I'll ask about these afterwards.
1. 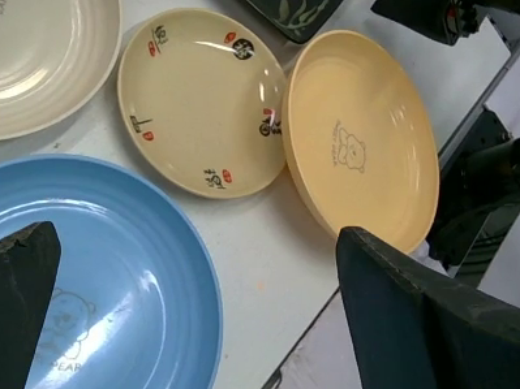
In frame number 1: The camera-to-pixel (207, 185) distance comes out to 14.6 inches.
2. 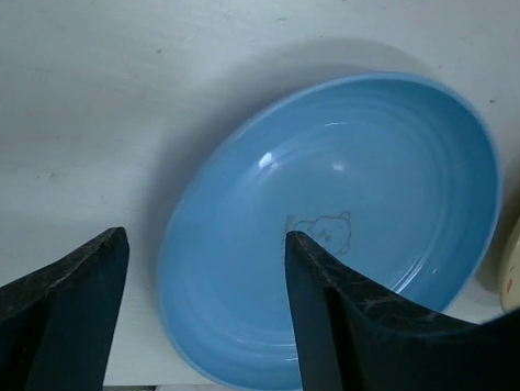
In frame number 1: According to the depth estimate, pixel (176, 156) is 14.5 inches from the camera.
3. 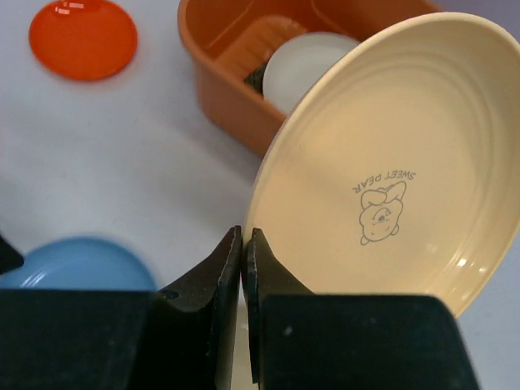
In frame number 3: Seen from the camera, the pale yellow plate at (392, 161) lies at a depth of 7.3 inches.
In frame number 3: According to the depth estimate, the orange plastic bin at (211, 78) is 14.2 inches from the camera.
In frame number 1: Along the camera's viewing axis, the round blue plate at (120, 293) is 12.8 inches out.
